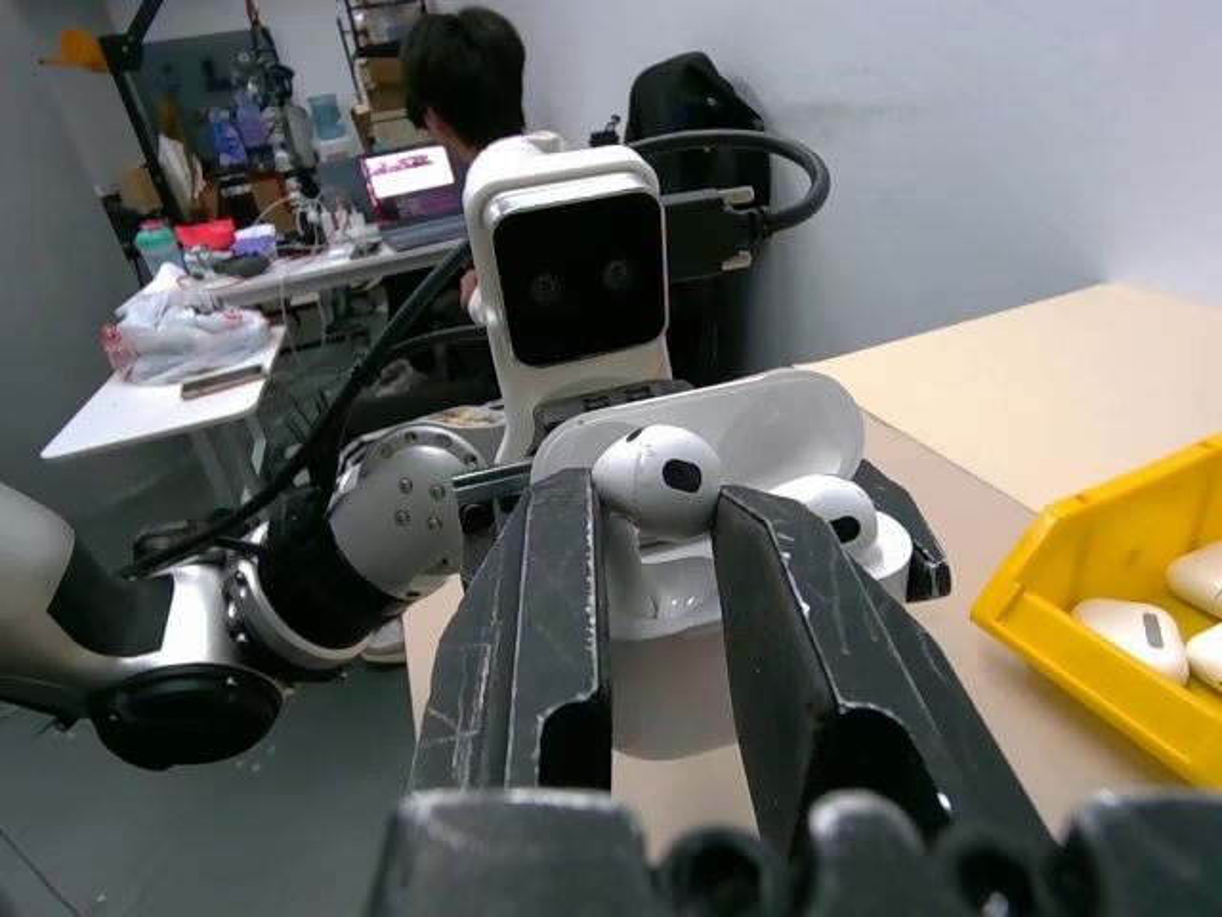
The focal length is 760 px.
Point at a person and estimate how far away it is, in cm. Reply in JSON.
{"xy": [461, 79], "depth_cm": 122.0}
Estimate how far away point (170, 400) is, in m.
1.37
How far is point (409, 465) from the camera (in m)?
0.26
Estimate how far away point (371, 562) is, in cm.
26.6
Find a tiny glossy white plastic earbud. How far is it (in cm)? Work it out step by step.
Location: (653, 476)
Edges: (598, 460), (717, 496)
Span in pixels = sqrt((717 - 598)**2 + (496 - 460)**2) = 124 px
True span ~ 1.6 cm
Distance from the camera = focal length * true span / span in pixels = 760 * 1.6 / 124 = 9.8 cm
